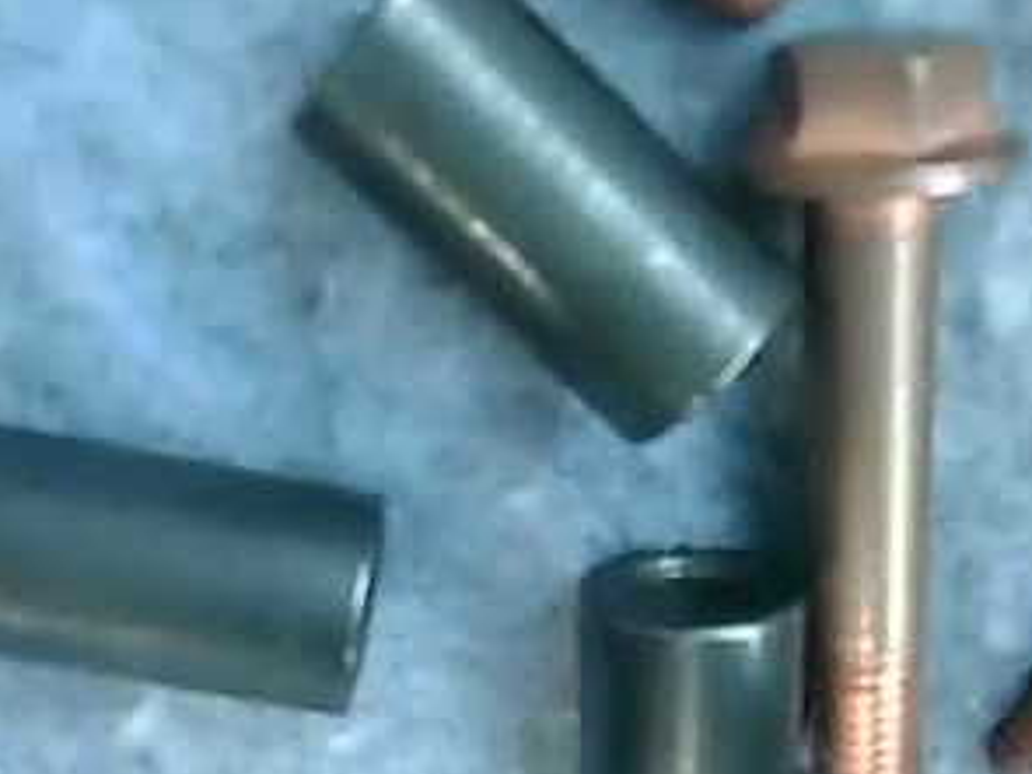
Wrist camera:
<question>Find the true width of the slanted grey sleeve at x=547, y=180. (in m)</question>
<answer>0.016 meters</answer>
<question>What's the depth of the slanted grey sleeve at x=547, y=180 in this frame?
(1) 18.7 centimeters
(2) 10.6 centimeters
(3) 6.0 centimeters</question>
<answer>(2) 10.6 centimeters</answer>
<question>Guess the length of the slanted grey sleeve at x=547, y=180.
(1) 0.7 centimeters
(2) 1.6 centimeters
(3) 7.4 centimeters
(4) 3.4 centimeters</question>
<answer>(4) 3.4 centimeters</answer>
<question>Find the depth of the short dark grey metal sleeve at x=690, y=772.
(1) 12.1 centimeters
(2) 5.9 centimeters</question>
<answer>(1) 12.1 centimeters</answer>
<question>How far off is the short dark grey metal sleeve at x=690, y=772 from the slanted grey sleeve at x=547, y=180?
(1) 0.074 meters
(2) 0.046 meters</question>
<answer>(2) 0.046 meters</answer>
